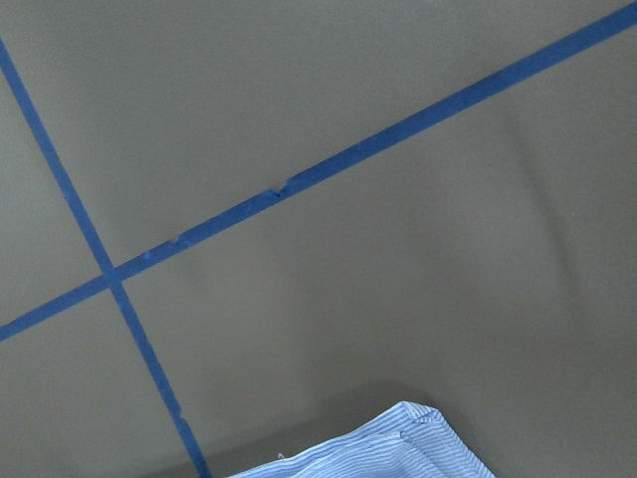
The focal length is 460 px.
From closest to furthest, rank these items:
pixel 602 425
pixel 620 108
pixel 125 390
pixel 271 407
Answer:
pixel 620 108 → pixel 602 425 → pixel 271 407 → pixel 125 390

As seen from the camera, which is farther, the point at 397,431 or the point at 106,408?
the point at 106,408

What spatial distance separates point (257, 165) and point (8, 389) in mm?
252

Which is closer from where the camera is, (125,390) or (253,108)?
(253,108)

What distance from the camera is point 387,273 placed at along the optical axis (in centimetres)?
25.9

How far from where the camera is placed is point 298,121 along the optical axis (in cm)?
26.0

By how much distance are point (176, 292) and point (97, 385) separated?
0.308 ft

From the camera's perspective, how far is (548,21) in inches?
8.88

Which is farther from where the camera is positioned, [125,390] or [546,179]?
[125,390]

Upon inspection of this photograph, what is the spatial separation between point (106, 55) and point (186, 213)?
10.8cm

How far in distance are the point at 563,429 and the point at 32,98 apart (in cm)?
37.6

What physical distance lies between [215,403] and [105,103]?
0.202 m

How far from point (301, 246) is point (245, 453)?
0.141m

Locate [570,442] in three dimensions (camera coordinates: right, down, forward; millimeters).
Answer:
(137, 112, 250)

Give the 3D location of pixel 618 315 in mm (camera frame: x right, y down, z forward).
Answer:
(153, 40, 236)

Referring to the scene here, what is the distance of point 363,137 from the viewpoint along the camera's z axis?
0.252 m

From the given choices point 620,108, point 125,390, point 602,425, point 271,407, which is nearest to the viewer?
point 620,108

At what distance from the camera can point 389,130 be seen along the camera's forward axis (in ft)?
0.816

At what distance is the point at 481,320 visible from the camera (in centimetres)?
25.1

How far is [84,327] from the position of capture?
311 mm

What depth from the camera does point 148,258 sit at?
293mm

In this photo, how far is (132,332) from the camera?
0.995 feet

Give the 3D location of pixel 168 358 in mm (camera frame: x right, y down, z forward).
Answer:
(-98, 78, 299)
